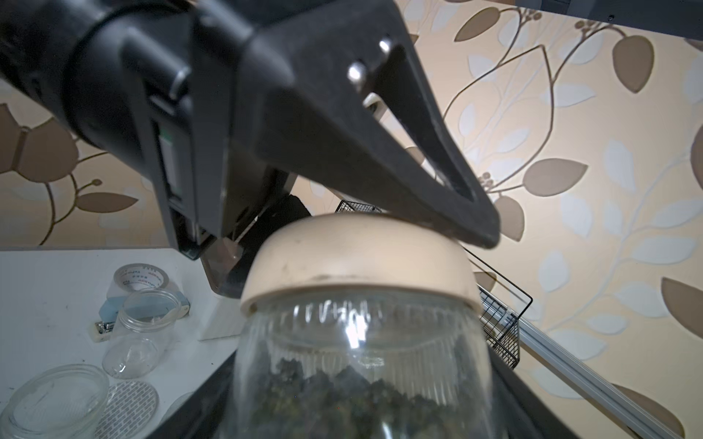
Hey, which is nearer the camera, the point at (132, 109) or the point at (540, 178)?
The point at (132, 109)
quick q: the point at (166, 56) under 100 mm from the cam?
Yes
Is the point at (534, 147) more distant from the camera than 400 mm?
Yes
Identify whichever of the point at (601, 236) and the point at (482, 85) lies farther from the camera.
The point at (482, 85)
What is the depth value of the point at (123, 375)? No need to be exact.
431 mm
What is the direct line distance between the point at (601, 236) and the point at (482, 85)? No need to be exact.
366 mm
